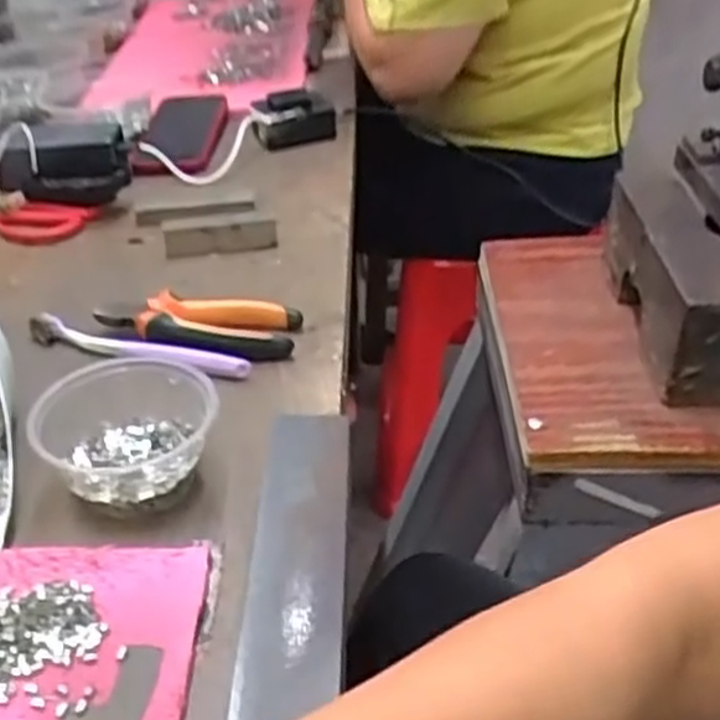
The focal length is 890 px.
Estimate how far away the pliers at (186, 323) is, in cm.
64.6
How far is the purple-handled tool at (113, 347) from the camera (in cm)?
64.3
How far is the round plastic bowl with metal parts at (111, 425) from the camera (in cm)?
52.7
